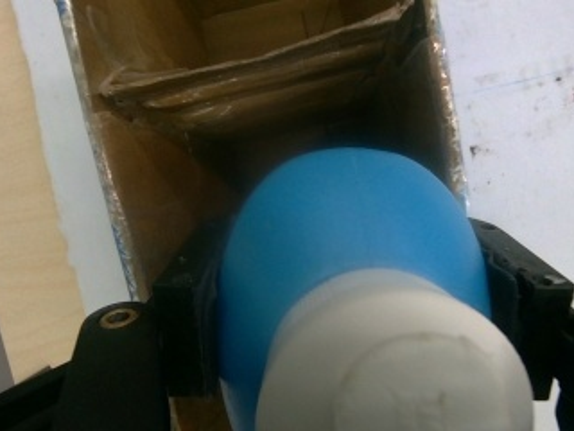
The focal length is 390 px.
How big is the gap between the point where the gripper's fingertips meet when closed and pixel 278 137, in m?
0.168

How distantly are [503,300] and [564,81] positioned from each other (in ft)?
0.840

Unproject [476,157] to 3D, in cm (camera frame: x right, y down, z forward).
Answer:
(13.4, -4.1, 26.8)

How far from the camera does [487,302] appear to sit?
0.085 m

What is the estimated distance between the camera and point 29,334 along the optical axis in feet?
1.064

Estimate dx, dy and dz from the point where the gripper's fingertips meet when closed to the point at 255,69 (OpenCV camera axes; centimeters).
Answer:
(-2.6, -5.7, 2.0)

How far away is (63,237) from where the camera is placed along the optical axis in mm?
311

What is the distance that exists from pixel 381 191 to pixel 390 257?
0.017m

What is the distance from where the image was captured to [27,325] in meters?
0.324

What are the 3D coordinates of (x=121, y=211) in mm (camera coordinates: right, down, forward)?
(-50, -1, 120)

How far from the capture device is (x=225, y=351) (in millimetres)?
81

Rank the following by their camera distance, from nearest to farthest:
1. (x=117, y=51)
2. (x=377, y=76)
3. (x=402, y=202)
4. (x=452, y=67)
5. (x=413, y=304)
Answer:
(x=413, y=304)
(x=402, y=202)
(x=117, y=51)
(x=377, y=76)
(x=452, y=67)

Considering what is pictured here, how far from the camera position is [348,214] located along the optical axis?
81mm

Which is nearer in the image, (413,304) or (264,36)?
(413,304)

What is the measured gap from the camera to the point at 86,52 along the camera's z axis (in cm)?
12.0

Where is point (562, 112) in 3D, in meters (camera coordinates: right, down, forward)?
(0.193, -0.072, 0.262)

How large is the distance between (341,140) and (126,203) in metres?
0.177

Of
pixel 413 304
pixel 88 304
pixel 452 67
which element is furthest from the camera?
pixel 88 304

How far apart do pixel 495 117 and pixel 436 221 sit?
0.226 metres

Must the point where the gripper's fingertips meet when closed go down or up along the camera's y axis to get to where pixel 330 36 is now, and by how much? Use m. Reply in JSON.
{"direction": "up", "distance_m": 0.059}

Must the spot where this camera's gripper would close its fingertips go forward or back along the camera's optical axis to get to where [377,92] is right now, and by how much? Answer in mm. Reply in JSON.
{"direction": "forward", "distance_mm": 70}

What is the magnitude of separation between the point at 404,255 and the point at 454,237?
17mm

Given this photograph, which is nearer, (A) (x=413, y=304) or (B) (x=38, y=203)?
(A) (x=413, y=304)

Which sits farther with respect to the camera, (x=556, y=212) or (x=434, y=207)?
(x=556, y=212)

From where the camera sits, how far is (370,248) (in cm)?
7.6

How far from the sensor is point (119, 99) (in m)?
0.129

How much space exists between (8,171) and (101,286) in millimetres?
119
